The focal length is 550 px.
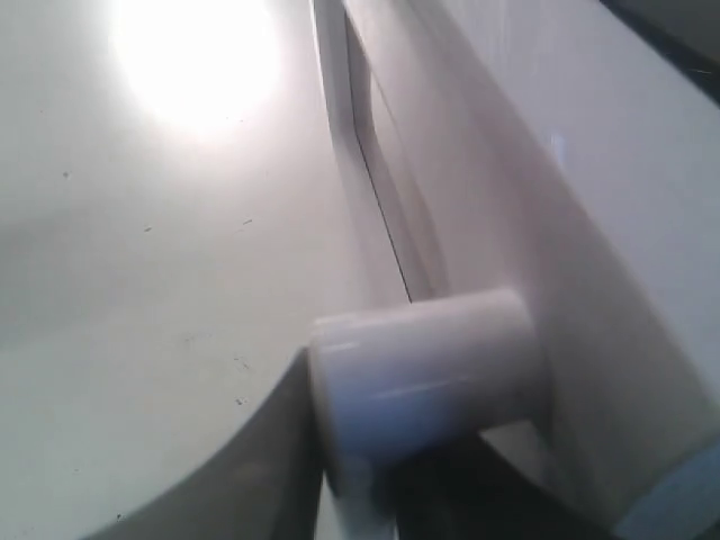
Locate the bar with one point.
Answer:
[360, 507]

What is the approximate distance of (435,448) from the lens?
0.254 ft

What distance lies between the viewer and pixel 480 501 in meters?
0.067

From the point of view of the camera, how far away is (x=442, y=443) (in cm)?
7.7

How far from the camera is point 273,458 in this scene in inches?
2.92

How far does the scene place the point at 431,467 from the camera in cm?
7.5

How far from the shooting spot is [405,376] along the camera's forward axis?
78 mm
